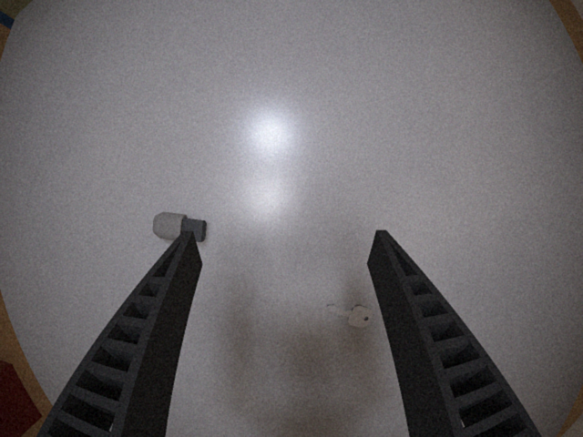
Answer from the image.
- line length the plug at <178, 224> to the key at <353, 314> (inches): 6.1
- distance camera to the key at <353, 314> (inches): 7.6
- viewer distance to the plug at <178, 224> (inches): 6.9
